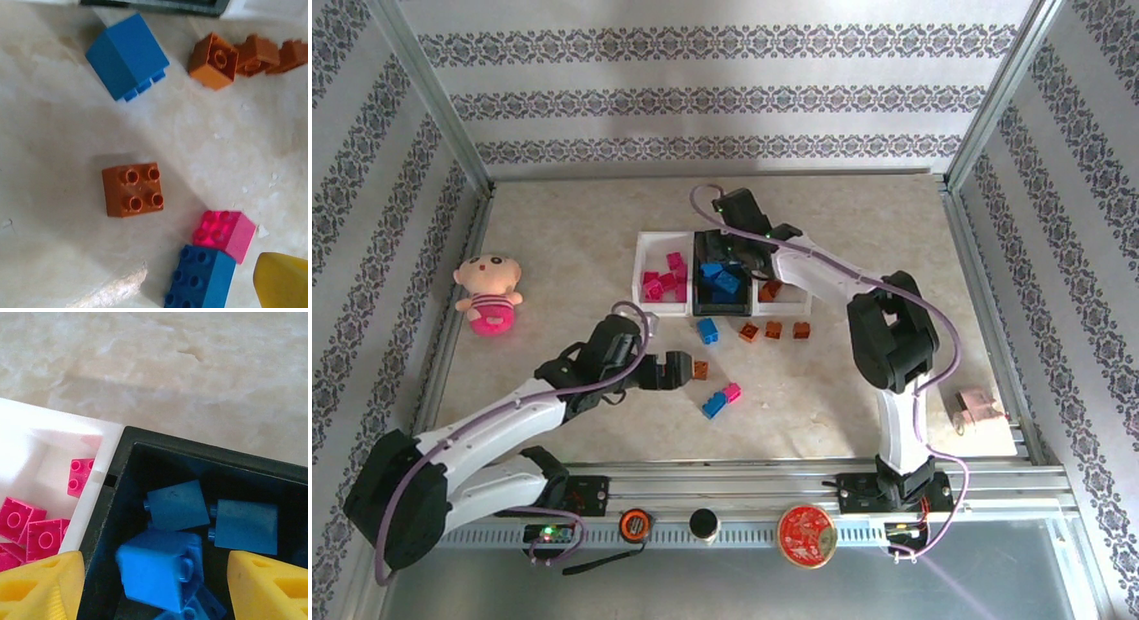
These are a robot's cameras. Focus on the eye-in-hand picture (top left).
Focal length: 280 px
the pink brick located at (x=224, y=234) L-R distance from jaws = right by 7.4 cm
forward TCP travel left to the blue brick located at (x=200, y=285) = 5.2 cm
the orange brick located at (x=133, y=189) depth along approach from the fingertips = 7.6 cm
sideways offset of the blue brick located at (x=200, y=285) from fingertips = right by 5.2 cm
